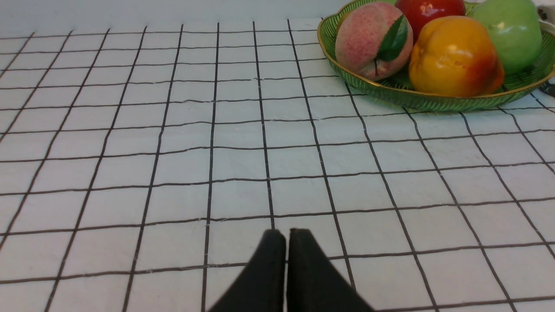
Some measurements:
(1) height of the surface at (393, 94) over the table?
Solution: 2.6 centimetres
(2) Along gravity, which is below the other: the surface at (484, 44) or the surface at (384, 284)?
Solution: The surface at (384, 284)
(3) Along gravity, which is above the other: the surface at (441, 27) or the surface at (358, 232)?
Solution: The surface at (441, 27)
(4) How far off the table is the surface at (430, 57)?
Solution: 5.6 centimetres
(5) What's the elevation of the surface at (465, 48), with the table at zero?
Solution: 7.0 centimetres
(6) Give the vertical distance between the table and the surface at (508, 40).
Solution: 6.1 centimetres
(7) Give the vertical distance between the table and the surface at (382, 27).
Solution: 7.2 centimetres
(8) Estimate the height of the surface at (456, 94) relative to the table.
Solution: 3.1 centimetres
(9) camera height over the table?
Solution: 22.7 centimetres
